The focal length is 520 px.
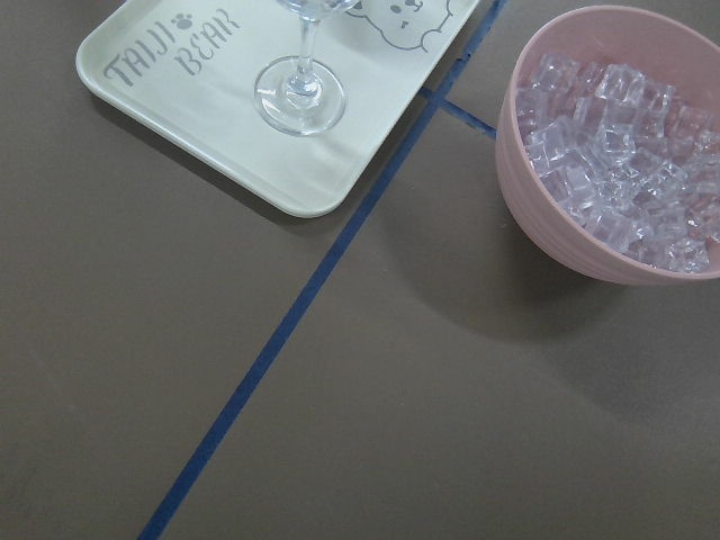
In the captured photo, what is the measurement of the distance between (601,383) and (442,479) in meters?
0.137

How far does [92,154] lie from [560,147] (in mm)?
322

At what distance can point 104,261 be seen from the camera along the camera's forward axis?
34.3 centimetres

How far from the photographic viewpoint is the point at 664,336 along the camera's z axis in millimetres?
395

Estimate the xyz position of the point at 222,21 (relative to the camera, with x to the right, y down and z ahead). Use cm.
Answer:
(-11.0, -20.0, 41.6)

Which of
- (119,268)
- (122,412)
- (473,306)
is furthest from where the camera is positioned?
(473,306)

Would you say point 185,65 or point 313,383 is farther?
point 185,65

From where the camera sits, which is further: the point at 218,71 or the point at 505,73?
the point at 505,73

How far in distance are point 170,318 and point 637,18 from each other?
1.252 ft

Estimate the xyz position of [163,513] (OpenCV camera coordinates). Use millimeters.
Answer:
(-114, 140, 304)

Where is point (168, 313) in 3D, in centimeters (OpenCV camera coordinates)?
(-12.5, 2.6, 33.9)

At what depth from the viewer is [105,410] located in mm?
316

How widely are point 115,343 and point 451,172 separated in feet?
0.884

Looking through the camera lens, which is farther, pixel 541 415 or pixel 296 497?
pixel 541 415

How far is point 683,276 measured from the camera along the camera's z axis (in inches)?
11.90

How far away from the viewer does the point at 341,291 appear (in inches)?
14.33

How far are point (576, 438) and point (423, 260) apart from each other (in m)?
0.161

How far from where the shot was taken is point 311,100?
0.402 meters

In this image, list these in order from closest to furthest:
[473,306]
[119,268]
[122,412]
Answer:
[122,412] → [119,268] → [473,306]

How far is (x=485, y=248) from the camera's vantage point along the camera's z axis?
394 millimetres

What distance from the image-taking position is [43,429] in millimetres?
307

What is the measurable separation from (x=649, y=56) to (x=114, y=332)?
0.422 metres

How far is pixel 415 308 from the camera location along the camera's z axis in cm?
36.9
